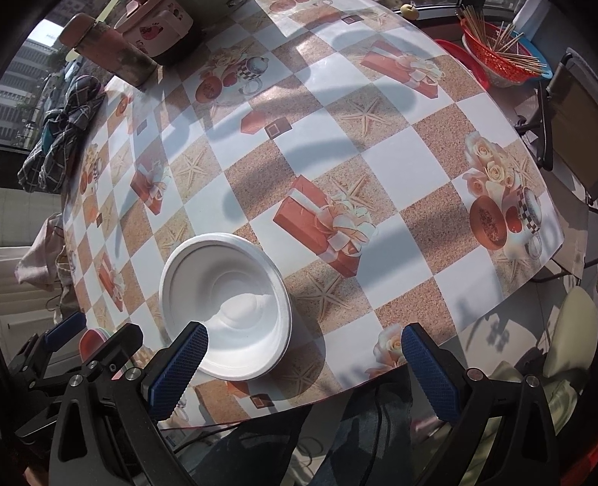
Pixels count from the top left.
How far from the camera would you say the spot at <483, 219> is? About 6.7 in from the camera.
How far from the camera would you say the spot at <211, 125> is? About 9.6 in from the camera.
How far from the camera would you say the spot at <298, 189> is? About 8.5 in from the camera.
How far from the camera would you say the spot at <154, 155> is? About 10.5 in from the camera.
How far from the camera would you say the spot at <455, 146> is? About 6.9 in from the camera.
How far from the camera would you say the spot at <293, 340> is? About 8.4 in from the camera.
